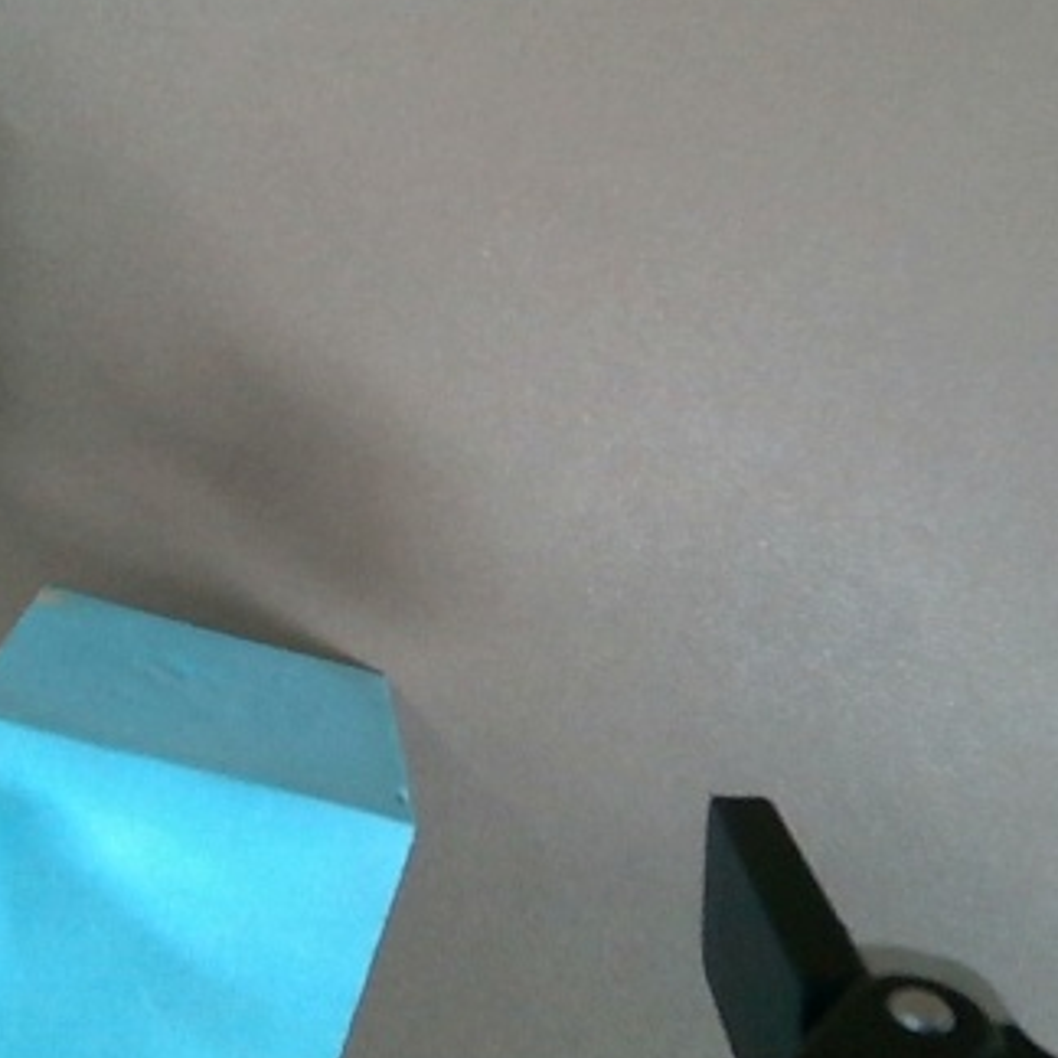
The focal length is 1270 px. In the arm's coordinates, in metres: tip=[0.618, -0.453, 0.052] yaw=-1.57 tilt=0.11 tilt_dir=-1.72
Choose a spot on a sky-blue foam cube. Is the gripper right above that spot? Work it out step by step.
Sky-blue foam cube: pixel (181, 889)
Going straight down, the gripper lands at: (335, 858)
Gap right in the image ≈ -0.020 m
Gap up in the image ≈ -0.002 m
Image right, in the arm's axes = (cos(yaw), sin(yaw)) = (cos(-1.57), sin(-1.57)) = (0.001, -1.000)
Image up, in the arm's axes = (-sin(yaw), cos(yaw)) = (1.000, 0.001)
Move = gap right × image right + gap up × image up = -0.020 × (0.001, -1.000) + (-0.002) × (1.000, 0.001) = (-0.002, 0.020) m
Goal = tip + move = (0.618, -0.453) + (-0.002, 0.020) = (0.616, -0.433) m
Length of the move = √((-0.002)² + 0.020²) = 0.02010 m
Lined up (within 0.02 m)? 0.02010 ≥ 0.02, so no
